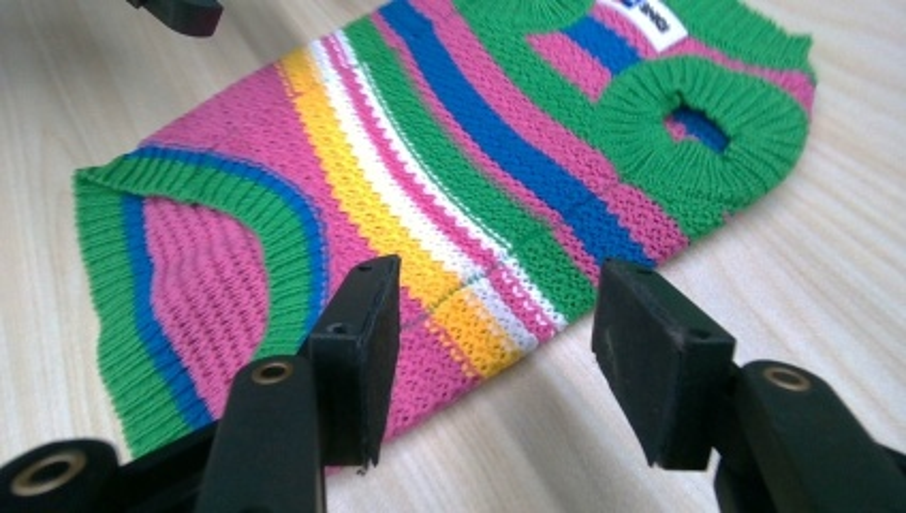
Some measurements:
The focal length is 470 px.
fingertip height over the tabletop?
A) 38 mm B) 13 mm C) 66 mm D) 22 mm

A) 38 mm

